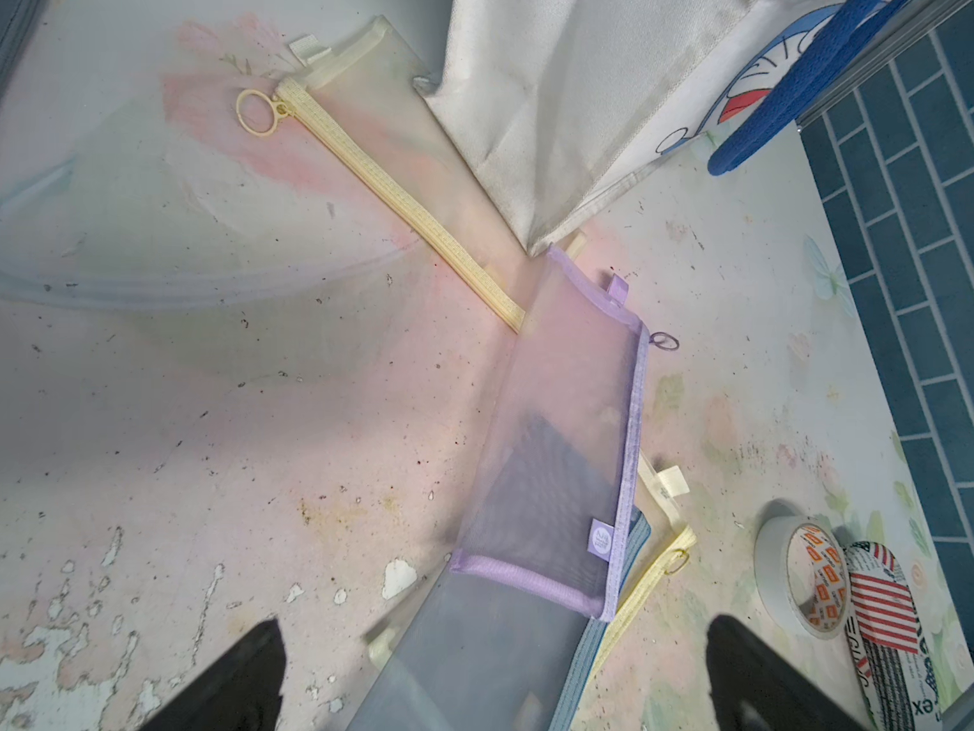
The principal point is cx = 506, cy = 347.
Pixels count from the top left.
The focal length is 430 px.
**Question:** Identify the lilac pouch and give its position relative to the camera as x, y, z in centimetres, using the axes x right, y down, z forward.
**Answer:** 4.5, 5.6, 31.0

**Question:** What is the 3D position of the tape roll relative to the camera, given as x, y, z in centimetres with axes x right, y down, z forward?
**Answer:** 28.6, 19.7, 38.6

